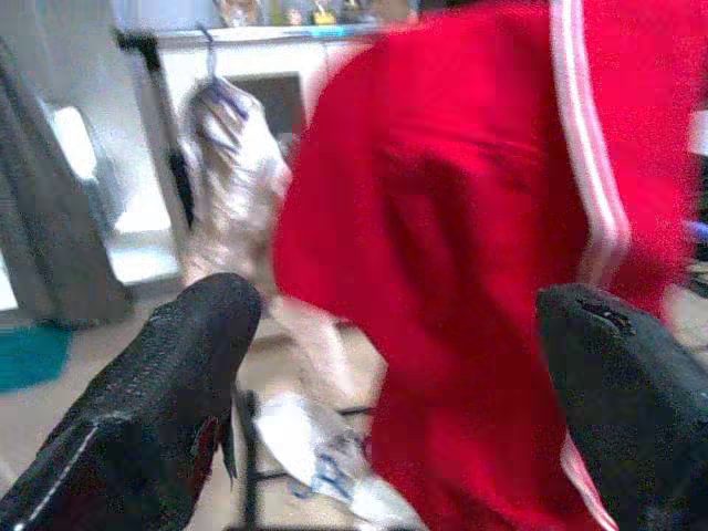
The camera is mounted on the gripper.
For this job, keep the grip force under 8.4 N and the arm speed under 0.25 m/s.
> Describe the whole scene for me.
Two dark gripper fingers frame a blurry indoor view, with a large piece of fabric with white stripes filling much of the right side. To the left, a pale, plastic-like bag hangs in front of a white cabinet with small items on top. Another whitish bag with blue markings is lower down, and a grey curtain-like drape is at the far left.
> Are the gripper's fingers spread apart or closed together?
Spread apart
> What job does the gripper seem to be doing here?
It seems to be handling a red garment, perhaps to hang it up or take it down.
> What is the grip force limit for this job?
Under 8.4 N
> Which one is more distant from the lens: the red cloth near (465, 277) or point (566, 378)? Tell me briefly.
The red cloth near (465, 277), it's more distant.
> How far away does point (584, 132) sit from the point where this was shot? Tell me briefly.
Looks like 18.8 cm.
